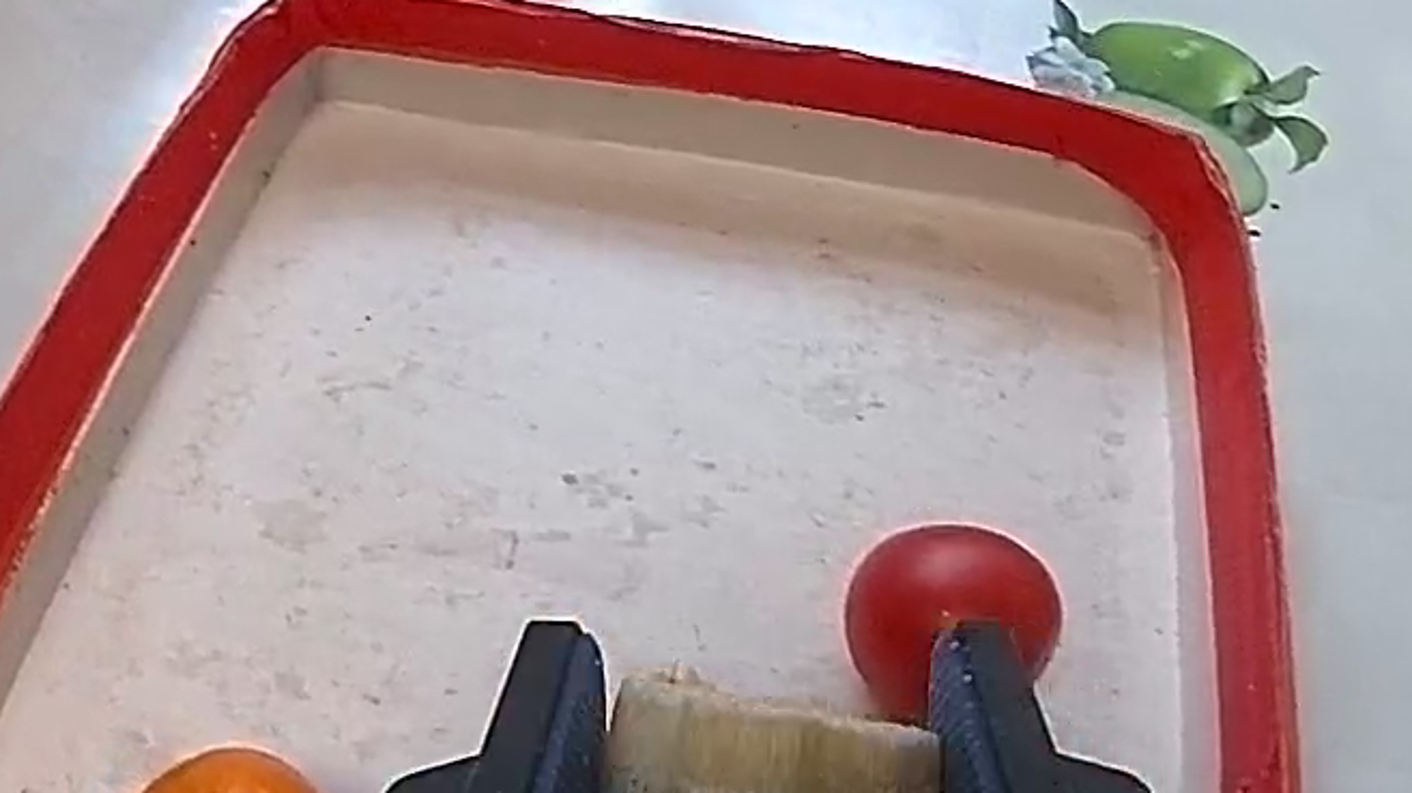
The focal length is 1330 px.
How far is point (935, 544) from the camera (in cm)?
19.6
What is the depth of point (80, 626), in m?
0.197
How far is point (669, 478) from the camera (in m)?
0.230
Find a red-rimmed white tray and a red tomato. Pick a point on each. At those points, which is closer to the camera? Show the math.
Red-rimmed white tray: pixel (476, 310), depth ≈ 25.0 cm
Red tomato: pixel (929, 581), depth ≈ 19.1 cm
Comparison: 19.1 < 25.0
Closer: red tomato
